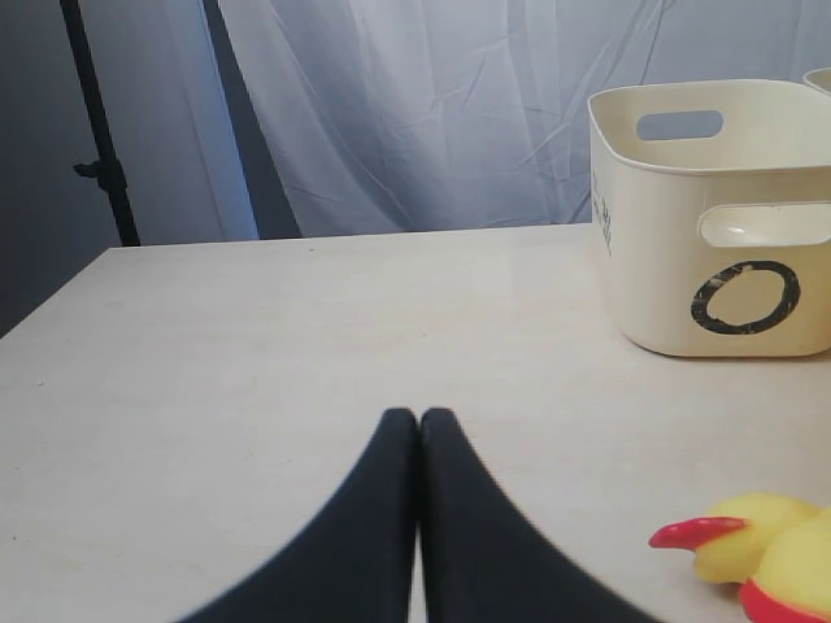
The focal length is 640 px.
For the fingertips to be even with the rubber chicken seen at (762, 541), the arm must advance 4 in.
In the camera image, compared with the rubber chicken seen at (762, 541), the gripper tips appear higher.
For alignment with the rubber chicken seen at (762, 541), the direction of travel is right.
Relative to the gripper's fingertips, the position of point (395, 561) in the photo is lower.
